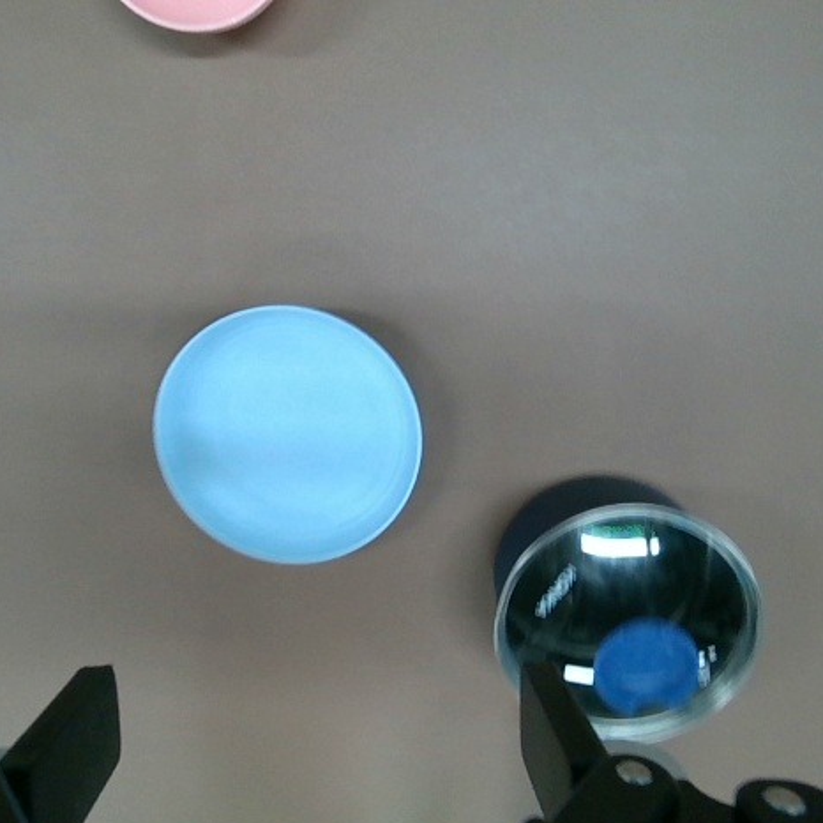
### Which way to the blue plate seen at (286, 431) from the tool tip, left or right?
Left.

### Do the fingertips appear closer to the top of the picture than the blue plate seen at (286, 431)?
No.

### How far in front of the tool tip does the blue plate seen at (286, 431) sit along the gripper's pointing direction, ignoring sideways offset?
36.3 centimetres.

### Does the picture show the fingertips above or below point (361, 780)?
Above.

